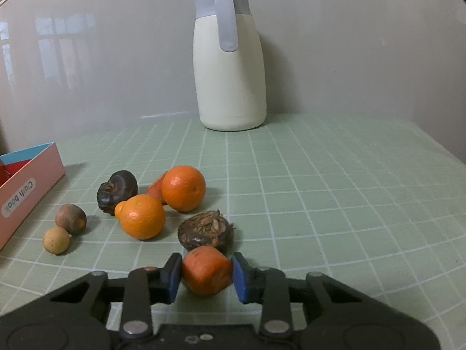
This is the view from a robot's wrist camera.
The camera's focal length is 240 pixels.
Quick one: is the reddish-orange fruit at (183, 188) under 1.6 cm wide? No.
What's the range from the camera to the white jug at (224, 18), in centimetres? 26.9 cm from the camera.
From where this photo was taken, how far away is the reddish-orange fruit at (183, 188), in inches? I'd estimate 8.4 in.
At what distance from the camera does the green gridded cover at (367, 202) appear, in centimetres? Its depth is about 21.1 cm.
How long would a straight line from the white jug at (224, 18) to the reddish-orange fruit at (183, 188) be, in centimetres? Straight line: 26.2 cm.
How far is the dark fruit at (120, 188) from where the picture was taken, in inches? It's 9.3 in away.
